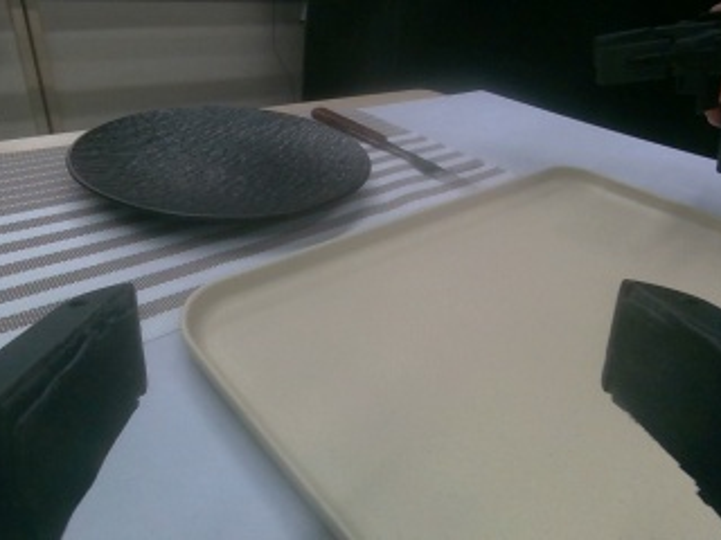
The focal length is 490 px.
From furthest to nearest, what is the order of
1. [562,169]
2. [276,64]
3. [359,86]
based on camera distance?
1. [276,64]
2. [359,86]
3. [562,169]

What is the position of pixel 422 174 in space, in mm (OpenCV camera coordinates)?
(51, -81, 417)

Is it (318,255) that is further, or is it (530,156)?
(530,156)

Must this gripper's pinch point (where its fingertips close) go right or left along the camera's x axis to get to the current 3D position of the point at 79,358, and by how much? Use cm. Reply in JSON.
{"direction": "left", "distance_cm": 4.2}

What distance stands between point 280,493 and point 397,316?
0.110m

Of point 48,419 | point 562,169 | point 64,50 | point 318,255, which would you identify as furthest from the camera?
point 64,50

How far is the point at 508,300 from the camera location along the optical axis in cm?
27.4

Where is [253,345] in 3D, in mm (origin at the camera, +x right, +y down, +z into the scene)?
(-48, 34, 216)

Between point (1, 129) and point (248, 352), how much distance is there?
4.571ft

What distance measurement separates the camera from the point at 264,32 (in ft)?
5.370

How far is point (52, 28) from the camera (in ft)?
3.982

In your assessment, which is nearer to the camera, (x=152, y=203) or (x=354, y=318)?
(x=354, y=318)

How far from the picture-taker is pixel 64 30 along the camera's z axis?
1232 mm

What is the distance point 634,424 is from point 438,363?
3.25 inches

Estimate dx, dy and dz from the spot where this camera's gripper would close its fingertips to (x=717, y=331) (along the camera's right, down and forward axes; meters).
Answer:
(0.049, 0.001, -0.041)

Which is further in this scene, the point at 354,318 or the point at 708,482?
the point at 354,318

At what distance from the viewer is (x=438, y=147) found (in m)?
0.482

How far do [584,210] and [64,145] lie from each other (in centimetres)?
41.6

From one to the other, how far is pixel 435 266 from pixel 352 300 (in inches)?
2.54

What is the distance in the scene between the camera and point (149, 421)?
17.7cm

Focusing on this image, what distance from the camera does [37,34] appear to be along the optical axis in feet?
3.908

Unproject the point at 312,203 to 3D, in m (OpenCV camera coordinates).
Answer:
(-0.031, -0.042, 0.310)

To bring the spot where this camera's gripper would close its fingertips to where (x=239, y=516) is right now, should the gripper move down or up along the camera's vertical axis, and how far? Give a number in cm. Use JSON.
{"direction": "down", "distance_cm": 7.2}

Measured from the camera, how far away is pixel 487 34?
1164 millimetres

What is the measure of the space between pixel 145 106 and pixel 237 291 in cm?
146.8

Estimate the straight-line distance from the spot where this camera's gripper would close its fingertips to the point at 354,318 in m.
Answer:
0.129

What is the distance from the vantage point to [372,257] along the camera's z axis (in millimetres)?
290
